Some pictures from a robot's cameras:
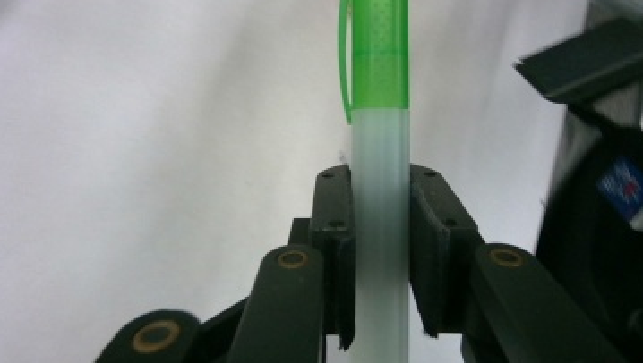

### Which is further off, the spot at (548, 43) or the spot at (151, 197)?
Looks like the spot at (548, 43).

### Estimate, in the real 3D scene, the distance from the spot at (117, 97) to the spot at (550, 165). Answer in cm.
About 21.4 cm.

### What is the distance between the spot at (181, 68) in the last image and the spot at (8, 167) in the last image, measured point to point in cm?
7.5 cm or so.

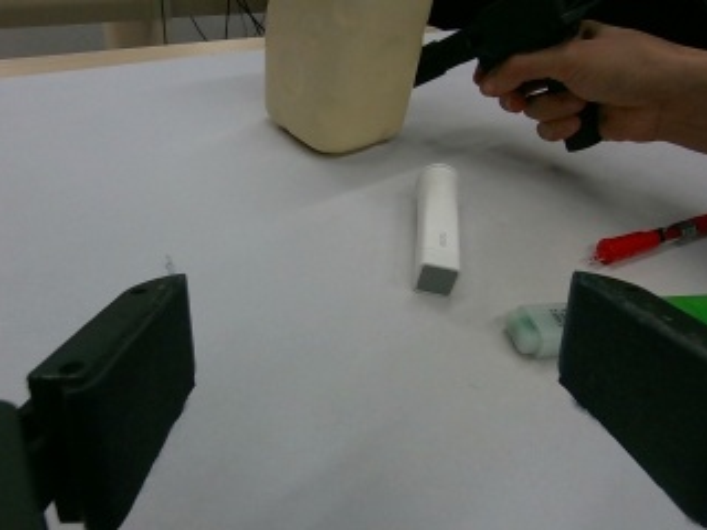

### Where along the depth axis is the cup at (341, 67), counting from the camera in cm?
Around 28.0 cm.

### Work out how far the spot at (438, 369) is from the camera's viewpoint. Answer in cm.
Close to 20.4 cm.

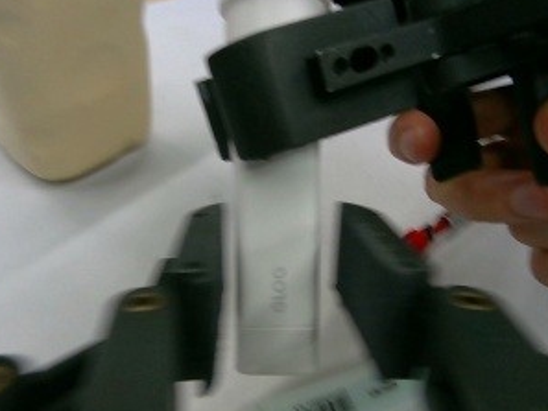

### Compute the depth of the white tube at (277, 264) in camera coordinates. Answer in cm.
It's 8.6 cm away.

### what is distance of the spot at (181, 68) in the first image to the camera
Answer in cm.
About 17.1 cm from the camera.

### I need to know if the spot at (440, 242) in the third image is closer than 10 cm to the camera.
No.

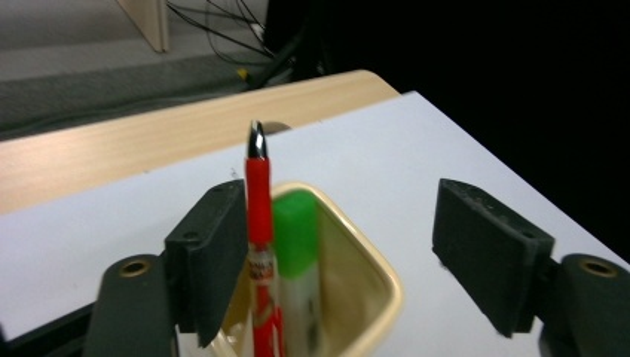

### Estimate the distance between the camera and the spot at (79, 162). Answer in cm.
29.5 cm.

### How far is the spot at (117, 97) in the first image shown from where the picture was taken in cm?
16.4 cm or so.

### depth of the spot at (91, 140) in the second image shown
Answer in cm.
It's about 29.9 cm away.

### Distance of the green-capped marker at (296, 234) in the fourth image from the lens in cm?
Estimated at 15.5 cm.

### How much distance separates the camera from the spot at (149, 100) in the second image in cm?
It's 35.3 cm away.

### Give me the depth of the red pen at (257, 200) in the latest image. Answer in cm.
Its depth is about 14.1 cm.

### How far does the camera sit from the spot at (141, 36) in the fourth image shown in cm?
I'd estimate 160.3 cm.

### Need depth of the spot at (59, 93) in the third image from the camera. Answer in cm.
That's 18.6 cm.

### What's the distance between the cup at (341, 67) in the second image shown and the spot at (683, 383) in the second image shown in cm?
~25.3 cm

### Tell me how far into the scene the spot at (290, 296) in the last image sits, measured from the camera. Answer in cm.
The depth is 16.5 cm.

